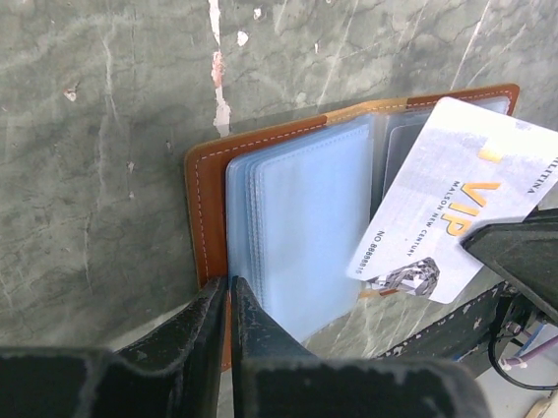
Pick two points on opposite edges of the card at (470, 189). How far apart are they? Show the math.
Actual size ≈ 8.4 cm
Endpoints: (413, 294), (510, 117)
Size in pixels = sqrt((510 - 413)^2 + (294 - 117)^2) = 202 px
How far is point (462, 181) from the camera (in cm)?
14.6
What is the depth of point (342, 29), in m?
0.137
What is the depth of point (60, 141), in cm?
10.3
